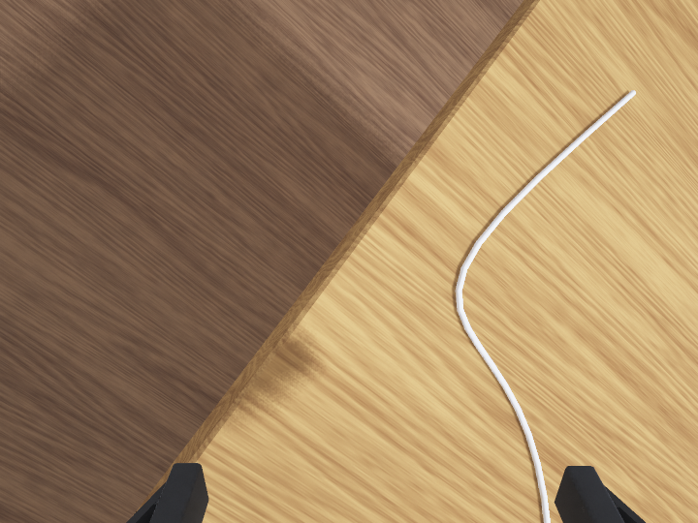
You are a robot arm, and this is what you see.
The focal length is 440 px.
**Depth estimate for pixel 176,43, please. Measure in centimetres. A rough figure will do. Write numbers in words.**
One hundred two centimetres.

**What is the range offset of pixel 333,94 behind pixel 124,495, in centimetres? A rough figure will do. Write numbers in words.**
Nineteen centimetres.

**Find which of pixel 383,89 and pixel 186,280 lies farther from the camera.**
Pixel 383,89.

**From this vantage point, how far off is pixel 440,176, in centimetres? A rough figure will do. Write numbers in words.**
Twenty-two centimetres.

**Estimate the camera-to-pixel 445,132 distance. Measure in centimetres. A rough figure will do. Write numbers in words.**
Twenty-two centimetres.

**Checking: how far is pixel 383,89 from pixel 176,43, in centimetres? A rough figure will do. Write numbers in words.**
Fifty-two centimetres.

